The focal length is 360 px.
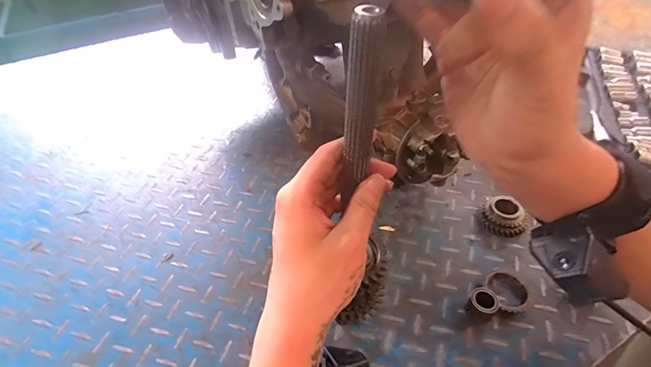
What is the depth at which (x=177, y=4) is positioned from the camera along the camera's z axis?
2.071ft

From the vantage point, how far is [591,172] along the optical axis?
21.0 centimetres

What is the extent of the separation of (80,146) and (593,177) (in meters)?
0.754

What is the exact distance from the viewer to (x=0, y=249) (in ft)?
1.646

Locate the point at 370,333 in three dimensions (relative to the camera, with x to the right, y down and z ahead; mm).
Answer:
(50, 167, 402)

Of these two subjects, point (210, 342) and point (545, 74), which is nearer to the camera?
point (545, 74)

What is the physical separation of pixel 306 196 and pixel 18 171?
641mm

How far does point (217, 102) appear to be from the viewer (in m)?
0.742

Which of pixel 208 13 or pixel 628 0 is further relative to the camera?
pixel 628 0

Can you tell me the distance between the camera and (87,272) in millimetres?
470

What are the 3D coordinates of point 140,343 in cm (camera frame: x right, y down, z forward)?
(-20.7, 17.9, 40.2)

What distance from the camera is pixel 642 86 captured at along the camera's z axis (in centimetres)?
65.0

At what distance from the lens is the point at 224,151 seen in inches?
24.81

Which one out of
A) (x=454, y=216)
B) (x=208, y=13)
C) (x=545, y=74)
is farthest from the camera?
(x=208, y=13)

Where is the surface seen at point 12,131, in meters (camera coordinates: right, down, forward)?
(-0.600, -0.099, 0.688)

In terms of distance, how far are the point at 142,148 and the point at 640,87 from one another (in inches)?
35.71

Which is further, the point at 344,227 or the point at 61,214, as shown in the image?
the point at 61,214

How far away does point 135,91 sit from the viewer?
768 millimetres

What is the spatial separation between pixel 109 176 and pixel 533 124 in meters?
0.626

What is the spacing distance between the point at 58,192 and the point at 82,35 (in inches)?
91.67

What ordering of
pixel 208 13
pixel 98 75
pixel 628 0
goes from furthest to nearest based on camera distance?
1. pixel 628 0
2. pixel 98 75
3. pixel 208 13

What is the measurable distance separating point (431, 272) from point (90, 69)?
0.853m

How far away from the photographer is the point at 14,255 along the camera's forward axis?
495mm
